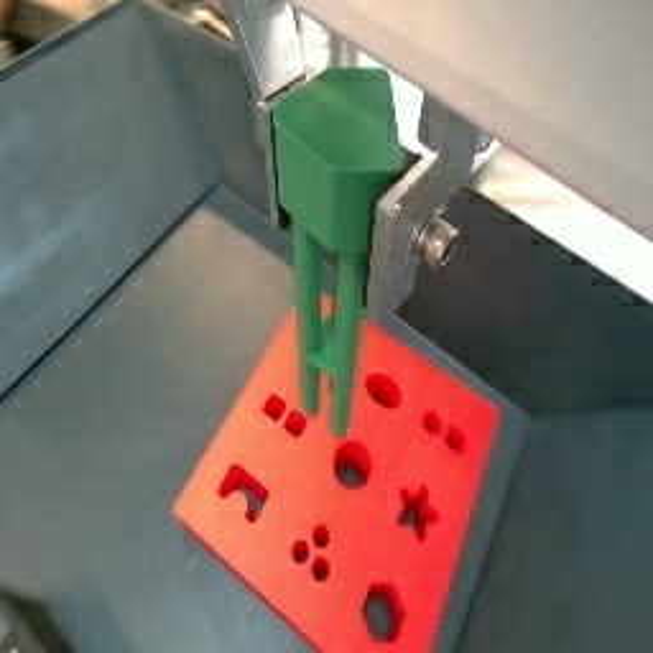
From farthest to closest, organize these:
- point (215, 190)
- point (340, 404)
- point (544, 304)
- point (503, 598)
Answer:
point (215, 190) > point (544, 304) > point (503, 598) > point (340, 404)

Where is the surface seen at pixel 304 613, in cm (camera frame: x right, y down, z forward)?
(-1.2, 17.5, 32.1)

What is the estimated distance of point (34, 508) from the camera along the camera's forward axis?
0.396 metres

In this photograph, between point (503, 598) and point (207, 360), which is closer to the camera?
point (503, 598)

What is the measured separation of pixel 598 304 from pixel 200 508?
0.382m

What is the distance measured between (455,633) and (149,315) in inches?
16.75

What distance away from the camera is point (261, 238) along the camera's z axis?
1.821 feet

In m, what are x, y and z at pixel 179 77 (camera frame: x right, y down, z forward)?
(-0.192, -0.257, 0.544)

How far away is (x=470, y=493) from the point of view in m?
0.367

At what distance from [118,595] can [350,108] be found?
39.3 centimetres

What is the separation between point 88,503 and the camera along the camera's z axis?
39.9 centimetres

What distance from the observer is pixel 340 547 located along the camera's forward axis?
0.344 meters

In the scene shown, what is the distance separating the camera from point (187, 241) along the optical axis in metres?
0.548

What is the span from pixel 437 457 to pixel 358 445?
0.076 metres

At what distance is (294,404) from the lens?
1.310 ft

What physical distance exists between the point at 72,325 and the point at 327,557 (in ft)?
1.212

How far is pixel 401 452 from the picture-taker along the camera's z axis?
38.2 centimetres

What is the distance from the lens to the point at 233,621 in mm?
361

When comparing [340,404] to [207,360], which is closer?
[340,404]

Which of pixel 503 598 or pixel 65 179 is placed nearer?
pixel 503 598

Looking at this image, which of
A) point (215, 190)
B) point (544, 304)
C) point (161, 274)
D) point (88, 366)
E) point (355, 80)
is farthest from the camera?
point (215, 190)

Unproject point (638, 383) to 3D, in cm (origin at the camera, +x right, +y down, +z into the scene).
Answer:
(29.7, 4.0, 36.6)

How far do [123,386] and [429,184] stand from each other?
0.438m
